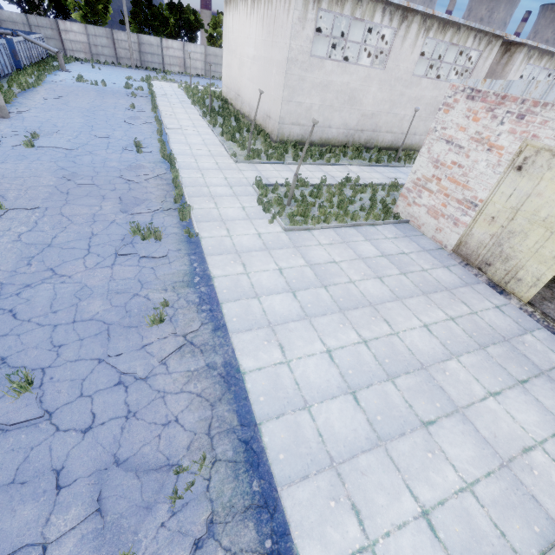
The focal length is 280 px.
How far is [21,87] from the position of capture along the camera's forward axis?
64.5ft

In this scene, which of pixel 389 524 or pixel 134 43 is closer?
pixel 389 524

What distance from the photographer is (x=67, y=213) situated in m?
8.88

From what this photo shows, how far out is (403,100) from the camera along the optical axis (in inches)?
791

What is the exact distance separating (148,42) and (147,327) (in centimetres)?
4745

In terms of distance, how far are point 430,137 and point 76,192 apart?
13.4 m

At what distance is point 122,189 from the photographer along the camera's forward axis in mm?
10680

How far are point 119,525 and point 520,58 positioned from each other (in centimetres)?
3394

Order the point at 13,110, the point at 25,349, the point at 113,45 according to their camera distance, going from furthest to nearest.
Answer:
the point at 113,45 > the point at 13,110 > the point at 25,349

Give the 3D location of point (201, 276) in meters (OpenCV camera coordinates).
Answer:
(-2.06, -0.04, 7.54)

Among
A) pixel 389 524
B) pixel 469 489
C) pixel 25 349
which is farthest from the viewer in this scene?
pixel 25 349

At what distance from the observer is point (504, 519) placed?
429cm

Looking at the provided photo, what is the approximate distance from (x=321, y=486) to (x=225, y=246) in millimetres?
6578

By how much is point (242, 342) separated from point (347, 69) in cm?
1908

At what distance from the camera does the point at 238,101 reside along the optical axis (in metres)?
24.9

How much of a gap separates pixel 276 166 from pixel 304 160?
216 cm

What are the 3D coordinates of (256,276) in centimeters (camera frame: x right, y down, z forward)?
(-60, -4, 788)

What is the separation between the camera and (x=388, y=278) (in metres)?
8.74

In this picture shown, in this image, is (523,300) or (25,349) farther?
(523,300)

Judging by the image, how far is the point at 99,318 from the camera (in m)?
6.01

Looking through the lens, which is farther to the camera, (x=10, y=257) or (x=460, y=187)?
(x=460, y=187)

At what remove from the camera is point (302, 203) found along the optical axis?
37.8ft

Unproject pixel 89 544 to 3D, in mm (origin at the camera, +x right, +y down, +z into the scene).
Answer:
(-2330, 3309, 3443)
